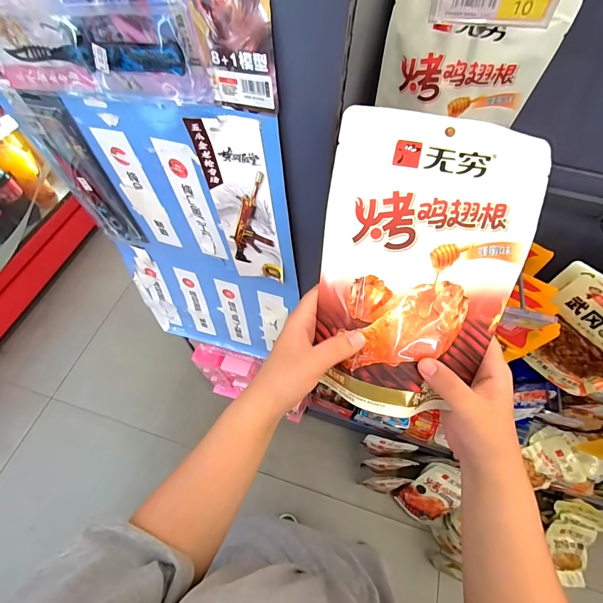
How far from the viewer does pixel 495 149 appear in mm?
256

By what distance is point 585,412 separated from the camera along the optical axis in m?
0.793

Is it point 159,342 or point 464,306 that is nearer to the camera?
point 464,306

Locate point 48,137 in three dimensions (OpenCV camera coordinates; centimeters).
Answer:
(-32.8, -21.2, 43.3)

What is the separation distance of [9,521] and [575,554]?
6.290ft

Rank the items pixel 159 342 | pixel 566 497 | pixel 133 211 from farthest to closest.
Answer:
1. pixel 159 342
2. pixel 566 497
3. pixel 133 211

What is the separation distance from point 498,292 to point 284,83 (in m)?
0.253

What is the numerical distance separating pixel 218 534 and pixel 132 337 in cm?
155.6

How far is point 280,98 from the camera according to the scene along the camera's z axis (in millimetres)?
291

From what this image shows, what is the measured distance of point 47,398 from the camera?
1.282m

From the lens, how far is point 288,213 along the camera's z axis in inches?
15.64

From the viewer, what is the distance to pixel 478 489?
28.6cm

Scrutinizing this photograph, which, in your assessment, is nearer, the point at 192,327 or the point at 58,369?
the point at 192,327

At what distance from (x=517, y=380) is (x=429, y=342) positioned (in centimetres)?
64.9

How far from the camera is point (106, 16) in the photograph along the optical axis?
0.287m

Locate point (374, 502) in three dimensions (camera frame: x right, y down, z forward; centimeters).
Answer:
(26.0, 71.2, 118.5)

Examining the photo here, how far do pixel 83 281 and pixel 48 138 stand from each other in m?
1.343

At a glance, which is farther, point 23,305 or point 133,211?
point 23,305

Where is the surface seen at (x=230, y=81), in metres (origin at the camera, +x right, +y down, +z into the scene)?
(-0.062, -0.194, 0.294)

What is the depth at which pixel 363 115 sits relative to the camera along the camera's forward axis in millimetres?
265

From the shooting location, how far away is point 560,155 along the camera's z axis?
55.9 cm

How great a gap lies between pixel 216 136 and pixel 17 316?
5.114 feet

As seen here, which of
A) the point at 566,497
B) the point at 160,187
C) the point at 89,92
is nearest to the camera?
the point at 89,92
